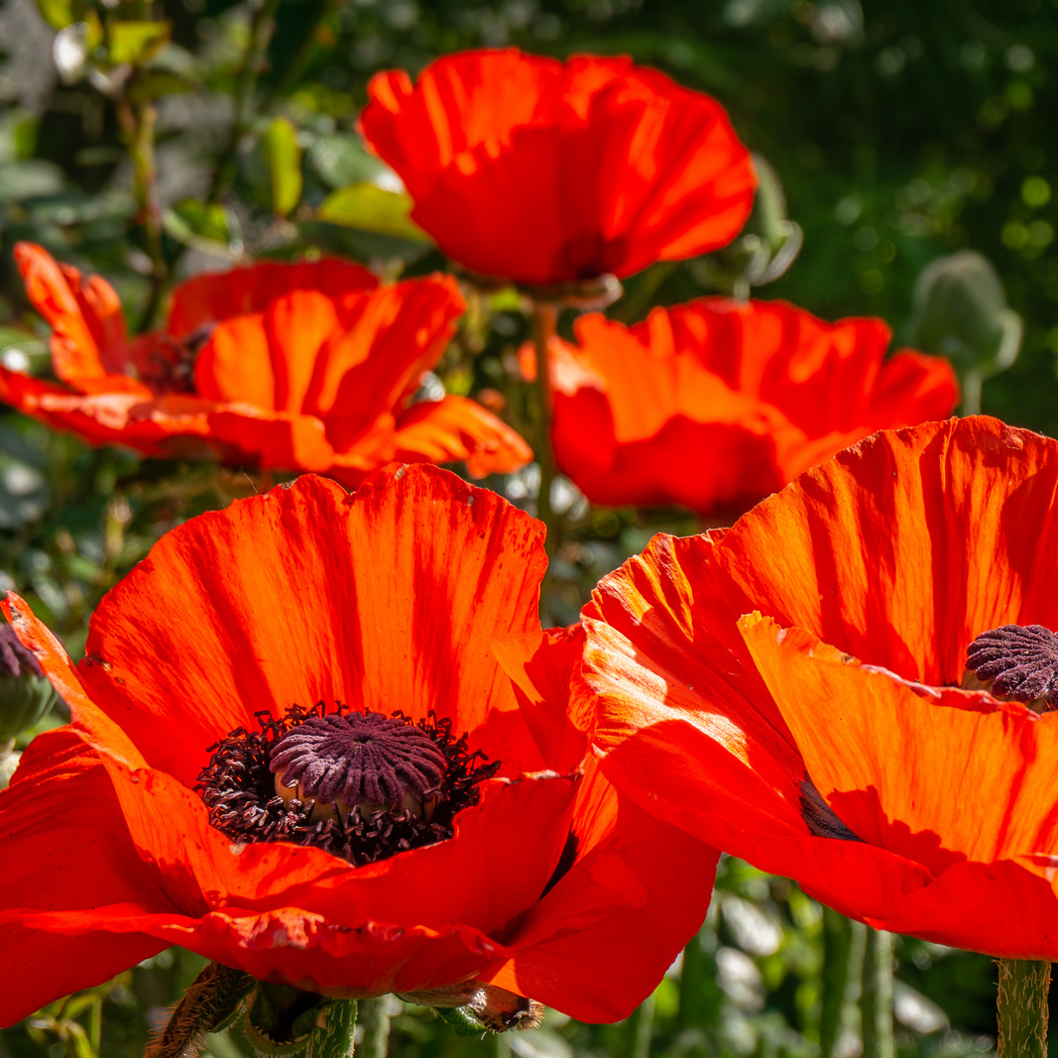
Where along the depth axis is the ring of stamens located at x=341, y=779, counting from the camera?
=> Roughly 12.8 inches from the viewpoint.
From end to end, how long is the ring of stamens located at x=341, y=779?
=> It measures roughly 1.7 inches.
